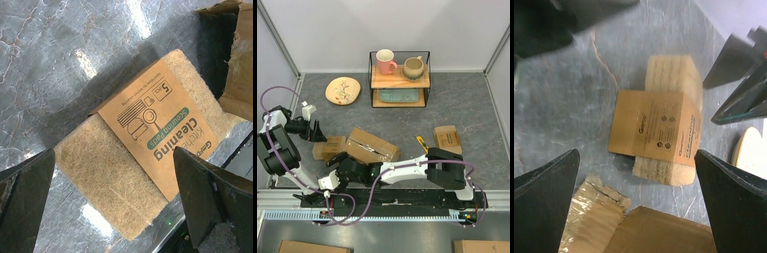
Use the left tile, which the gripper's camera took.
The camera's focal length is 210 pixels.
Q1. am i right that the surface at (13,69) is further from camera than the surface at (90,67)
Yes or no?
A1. No.

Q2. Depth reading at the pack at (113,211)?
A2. Estimated at 16.3 centimetres.

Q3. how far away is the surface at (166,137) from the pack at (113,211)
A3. Looks like 7.4 centimetres.

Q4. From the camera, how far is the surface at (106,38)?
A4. 19.9 centimetres, roughly.

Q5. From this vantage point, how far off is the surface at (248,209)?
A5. Looks like 6.8 centimetres.

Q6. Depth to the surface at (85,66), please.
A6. The surface at (85,66) sits about 19.3 centimetres away.

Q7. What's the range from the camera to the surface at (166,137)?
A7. 17.9 centimetres.

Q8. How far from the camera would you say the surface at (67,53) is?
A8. About 18.2 centimetres.

